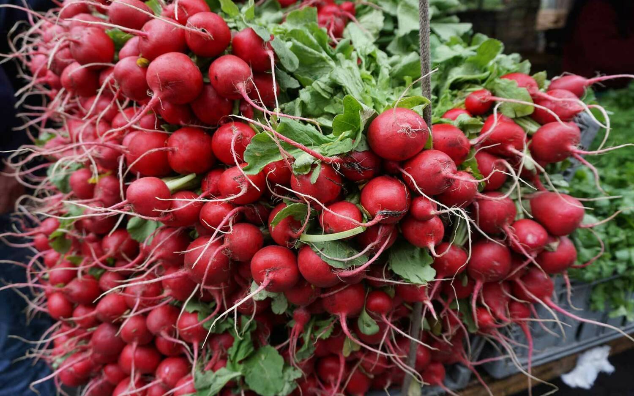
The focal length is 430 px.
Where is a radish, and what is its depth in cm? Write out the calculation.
Location: (487, 266)
Edges: (474, 319), (495, 242)
Apparent size = √((495 − 474)² + (319 − 242)²) = 80 px
True size ≈ 5.8 cm
Distance from the camera = focal length × true size / apparent size = 430 × 5.8 / 80 = 31.2 cm
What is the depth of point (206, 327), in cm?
32.8
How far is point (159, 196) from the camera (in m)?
0.28
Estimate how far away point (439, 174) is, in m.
0.25
